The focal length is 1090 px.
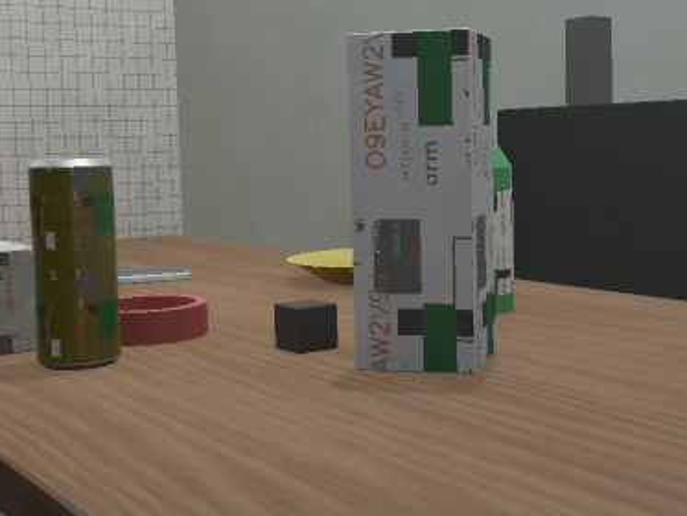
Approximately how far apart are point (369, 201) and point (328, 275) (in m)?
0.408

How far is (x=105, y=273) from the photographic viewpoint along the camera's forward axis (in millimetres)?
707

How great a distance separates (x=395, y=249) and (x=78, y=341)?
21.1 centimetres

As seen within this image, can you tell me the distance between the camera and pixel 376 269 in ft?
2.181

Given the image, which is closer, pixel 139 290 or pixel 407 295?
pixel 407 295

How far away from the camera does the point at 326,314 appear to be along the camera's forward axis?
743 mm

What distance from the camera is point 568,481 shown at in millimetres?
446

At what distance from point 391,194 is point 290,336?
0.460 ft

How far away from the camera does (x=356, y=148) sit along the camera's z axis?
2.167 feet

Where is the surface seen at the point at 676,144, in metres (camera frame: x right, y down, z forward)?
(0.610, -0.207, 1.956)

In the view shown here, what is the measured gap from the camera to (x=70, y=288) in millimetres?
696

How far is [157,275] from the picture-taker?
45.05 inches

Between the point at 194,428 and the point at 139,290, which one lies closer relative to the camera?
the point at 194,428

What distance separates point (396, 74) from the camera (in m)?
0.647

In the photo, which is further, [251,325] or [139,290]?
[139,290]

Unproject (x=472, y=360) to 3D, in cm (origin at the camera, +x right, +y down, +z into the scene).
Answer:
(7.8, 6.1, 65.2)

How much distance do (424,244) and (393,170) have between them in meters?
0.048
